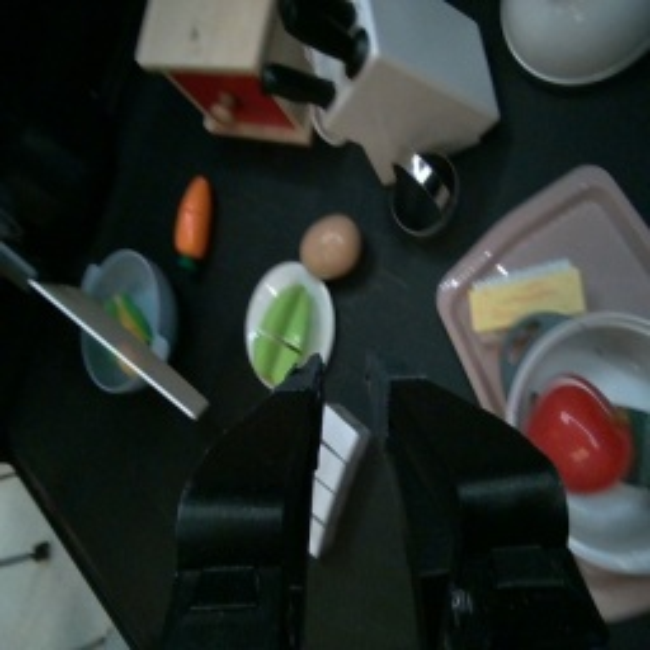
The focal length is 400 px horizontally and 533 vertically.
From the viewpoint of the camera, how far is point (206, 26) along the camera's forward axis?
322mm

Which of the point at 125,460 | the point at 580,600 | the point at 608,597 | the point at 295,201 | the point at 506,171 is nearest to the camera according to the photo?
the point at 580,600

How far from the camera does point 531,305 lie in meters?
0.264

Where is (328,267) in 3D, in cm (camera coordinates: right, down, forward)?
(0.4, -3.8, 34.2)

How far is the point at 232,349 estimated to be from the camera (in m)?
0.407

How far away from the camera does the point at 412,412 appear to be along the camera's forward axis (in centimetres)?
9.7

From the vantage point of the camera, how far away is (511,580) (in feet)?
0.224

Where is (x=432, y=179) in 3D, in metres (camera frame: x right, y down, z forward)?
(0.076, -0.077, 0.278)

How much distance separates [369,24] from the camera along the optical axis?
0.778ft

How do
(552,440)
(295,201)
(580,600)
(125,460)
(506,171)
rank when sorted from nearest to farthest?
(580,600) < (552,440) < (506,171) < (295,201) < (125,460)

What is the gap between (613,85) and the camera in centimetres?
27.9

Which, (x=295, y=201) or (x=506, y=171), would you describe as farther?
(x=295, y=201)

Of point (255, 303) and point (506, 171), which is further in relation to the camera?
point (255, 303)

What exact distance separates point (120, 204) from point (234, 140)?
19.2 centimetres

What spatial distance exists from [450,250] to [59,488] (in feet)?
1.757

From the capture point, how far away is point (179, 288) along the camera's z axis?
455 millimetres

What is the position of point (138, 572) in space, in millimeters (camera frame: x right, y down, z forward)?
(-204, 203, 434)

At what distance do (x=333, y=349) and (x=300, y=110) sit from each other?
170mm

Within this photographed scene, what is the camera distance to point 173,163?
19.19 inches

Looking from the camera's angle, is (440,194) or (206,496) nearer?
(206,496)

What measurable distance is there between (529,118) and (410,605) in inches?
11.62

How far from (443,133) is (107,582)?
1.636 feet

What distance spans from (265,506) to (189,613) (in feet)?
0.058
